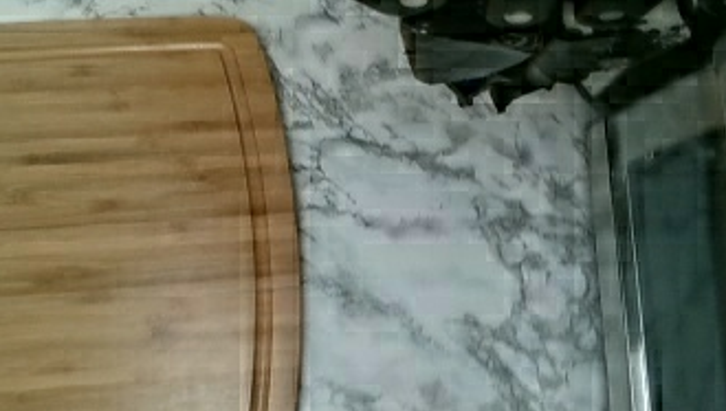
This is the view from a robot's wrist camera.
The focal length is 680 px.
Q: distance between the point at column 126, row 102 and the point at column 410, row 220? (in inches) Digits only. 7
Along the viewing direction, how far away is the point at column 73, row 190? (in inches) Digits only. 15
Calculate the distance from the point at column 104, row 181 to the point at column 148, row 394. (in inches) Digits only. 5
